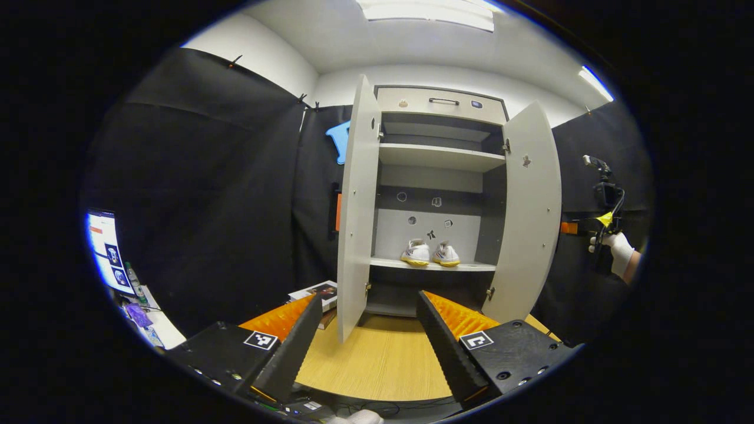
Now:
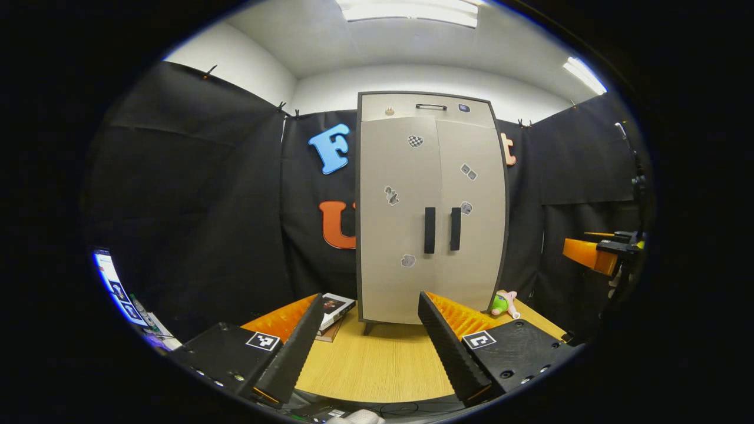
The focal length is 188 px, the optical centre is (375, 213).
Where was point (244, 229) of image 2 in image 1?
[253, 211]
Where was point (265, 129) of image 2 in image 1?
[285, 117]
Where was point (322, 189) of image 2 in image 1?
[335, 178]
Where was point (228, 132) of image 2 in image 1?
[249, 117]
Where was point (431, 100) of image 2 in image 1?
[444, 95]
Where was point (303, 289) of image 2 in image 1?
[305, 272]
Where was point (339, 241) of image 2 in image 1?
hidden
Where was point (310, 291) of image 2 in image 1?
[311, 277]
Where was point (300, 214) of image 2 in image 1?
[311, 202]
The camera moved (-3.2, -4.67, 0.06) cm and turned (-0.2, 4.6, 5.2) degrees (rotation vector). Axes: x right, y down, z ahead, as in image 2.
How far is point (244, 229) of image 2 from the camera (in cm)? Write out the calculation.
Same point in image 1: (253, 211)
Lens distortion: too large to triangulate
Estimated depth ≈ 75.7 cm
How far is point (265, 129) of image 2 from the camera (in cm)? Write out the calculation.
Same point in image 1: (285, 117)
Lens distortion: too large to triangulate
Estimated depth ≈ 82.7 cm
